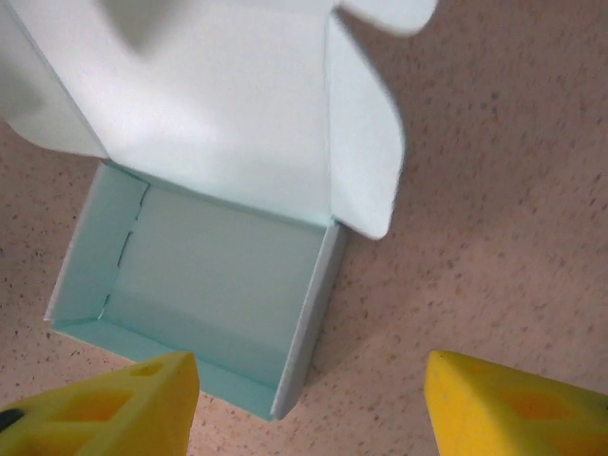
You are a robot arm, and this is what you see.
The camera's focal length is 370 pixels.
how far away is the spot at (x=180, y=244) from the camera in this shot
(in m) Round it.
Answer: Around 0.25 m
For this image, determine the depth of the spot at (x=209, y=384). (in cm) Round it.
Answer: Around 20 cm
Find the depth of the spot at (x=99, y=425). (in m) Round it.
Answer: Around 0.06 m
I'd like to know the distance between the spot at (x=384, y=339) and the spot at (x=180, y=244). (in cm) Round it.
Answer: Around 14 cm
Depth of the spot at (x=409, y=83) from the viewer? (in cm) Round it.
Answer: Around 23 cm
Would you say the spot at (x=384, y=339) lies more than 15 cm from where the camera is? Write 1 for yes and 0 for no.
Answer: 1
